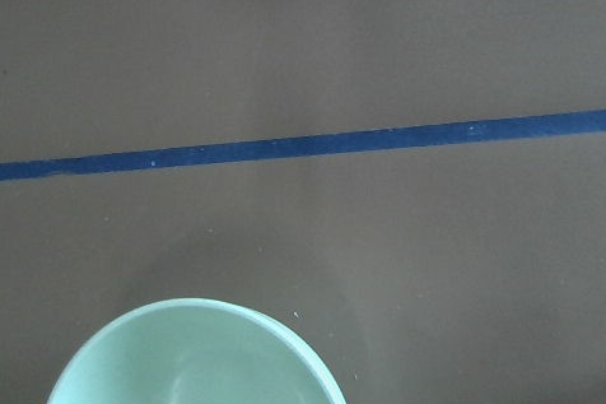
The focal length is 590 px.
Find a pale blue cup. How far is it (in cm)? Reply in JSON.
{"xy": [185, 374], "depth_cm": 27.9}
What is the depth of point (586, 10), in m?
0.28
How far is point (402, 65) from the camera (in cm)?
28.9
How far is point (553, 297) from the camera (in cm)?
26.2
